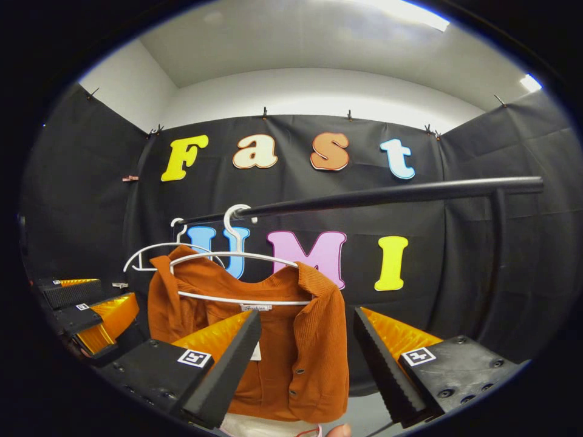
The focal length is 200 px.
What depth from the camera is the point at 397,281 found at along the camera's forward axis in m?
0.853

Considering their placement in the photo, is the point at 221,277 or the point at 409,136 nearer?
the point at 221,277

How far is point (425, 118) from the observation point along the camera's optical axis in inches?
47.21

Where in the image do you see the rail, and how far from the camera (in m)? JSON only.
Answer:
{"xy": [390, 193], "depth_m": 0.186}

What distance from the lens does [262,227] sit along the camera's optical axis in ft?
3.045

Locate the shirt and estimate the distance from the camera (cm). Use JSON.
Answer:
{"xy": [305, 340], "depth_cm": 30.1}

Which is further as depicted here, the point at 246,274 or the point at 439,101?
the point at 439,101

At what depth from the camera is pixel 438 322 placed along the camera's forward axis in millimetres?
748

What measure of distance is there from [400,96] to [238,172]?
5.475 ft

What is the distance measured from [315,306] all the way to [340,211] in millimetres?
696

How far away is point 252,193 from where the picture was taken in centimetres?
96.0

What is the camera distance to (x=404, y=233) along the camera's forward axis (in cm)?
90.5

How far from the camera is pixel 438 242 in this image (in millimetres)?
881

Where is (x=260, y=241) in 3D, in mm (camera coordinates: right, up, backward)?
(-147, -126, -914)

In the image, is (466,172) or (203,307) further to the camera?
(466,172)

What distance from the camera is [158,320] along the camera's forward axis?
0.871ft

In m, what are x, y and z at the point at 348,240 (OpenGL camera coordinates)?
(0.277, -0.121, -0.907)

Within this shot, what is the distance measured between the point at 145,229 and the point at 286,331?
0.987 metres

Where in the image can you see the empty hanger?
(150,252)

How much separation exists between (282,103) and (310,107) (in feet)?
0.650
